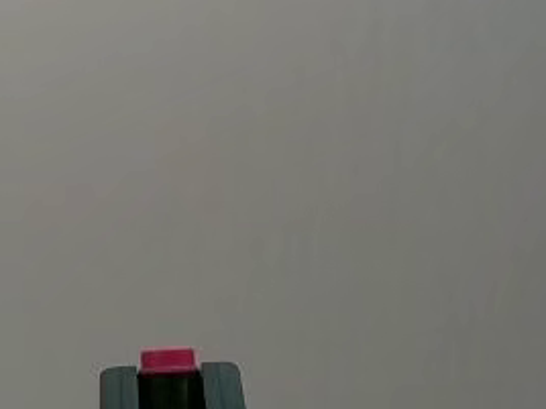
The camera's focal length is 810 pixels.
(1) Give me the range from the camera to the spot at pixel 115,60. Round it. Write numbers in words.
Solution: Forty-one centimetres.
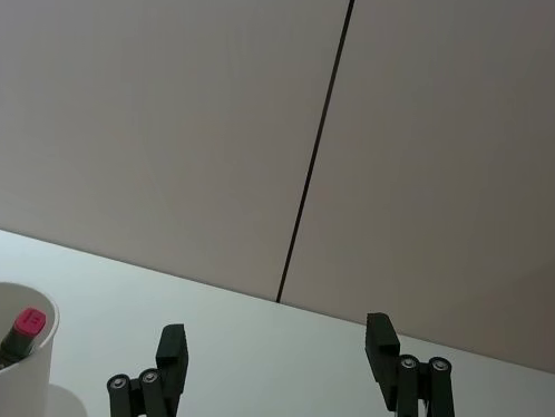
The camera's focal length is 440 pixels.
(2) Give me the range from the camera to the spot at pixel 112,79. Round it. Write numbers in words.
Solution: Forty-four centimetres.
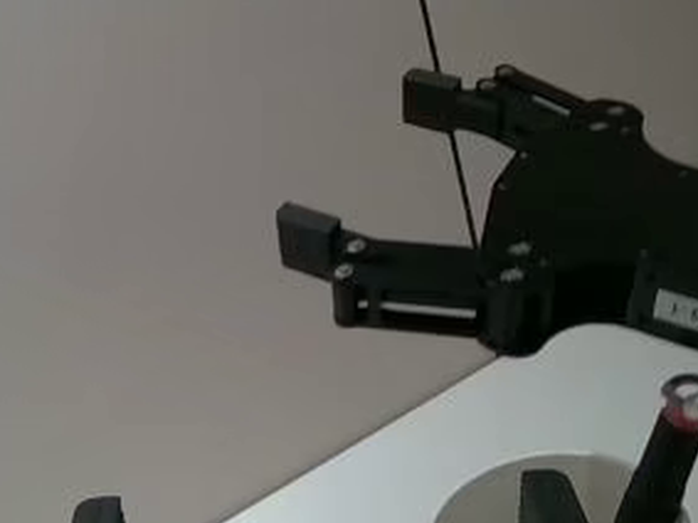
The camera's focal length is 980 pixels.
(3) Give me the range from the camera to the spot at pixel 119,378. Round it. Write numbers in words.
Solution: Fifty-two centimetres.
